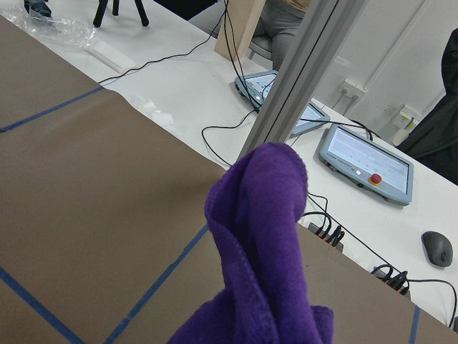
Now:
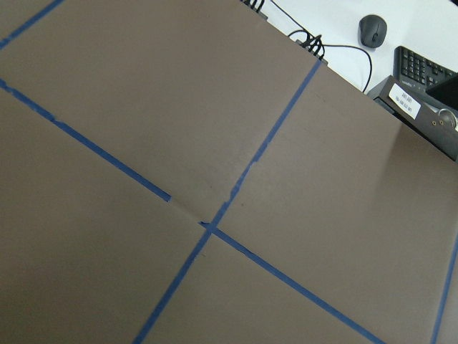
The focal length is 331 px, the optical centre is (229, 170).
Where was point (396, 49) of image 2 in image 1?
out of view
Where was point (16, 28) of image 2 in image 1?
[136, 306]
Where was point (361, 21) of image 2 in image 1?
[422, 238]
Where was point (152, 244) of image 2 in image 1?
out of view
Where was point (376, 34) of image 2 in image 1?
[443, 253]
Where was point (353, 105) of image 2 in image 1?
out of view
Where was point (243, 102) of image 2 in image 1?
out of view
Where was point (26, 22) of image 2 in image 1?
[145, 297]
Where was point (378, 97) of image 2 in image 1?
out of view
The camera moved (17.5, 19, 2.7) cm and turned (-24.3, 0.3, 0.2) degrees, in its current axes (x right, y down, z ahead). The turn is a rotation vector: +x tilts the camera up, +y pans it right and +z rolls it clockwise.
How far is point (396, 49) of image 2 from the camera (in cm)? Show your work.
In image 1: out of view, so can't triangulate
Depth by eye ≈ 88.6 cm
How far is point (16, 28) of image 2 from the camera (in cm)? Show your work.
In image 1: (136, 306)
Lens distortion: small
Corrected for the turn = (136, 306) rotated by (24.3, -0.3, -0.2) degrees = (141, 159)
Parallax in y = 159 - 28 = 131 px
Pixels from centre = 159 - 170 = -11 px
Depth = (focal length × move down - pixels from centre × move ahead) / parallax = (331 × 19 - (-11) × 2.7) / 131 = (6289 - (-29.7)) / 131 = 6318.7 / 131 = 48.2 cm
